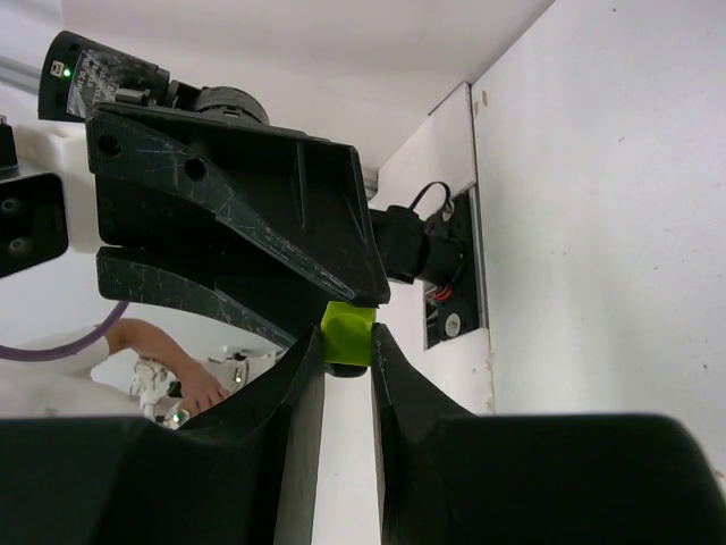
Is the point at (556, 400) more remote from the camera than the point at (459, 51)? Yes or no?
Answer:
No.
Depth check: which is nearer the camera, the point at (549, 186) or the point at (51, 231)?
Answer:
point at (51, 231)
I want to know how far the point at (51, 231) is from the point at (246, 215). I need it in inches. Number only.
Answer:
4.2
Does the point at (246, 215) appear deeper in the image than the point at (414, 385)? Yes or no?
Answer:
Yes.
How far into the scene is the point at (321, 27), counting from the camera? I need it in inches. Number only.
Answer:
24.1
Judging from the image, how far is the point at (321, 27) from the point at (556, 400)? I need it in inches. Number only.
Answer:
21.7
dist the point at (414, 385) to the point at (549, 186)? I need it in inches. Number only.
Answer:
17.9
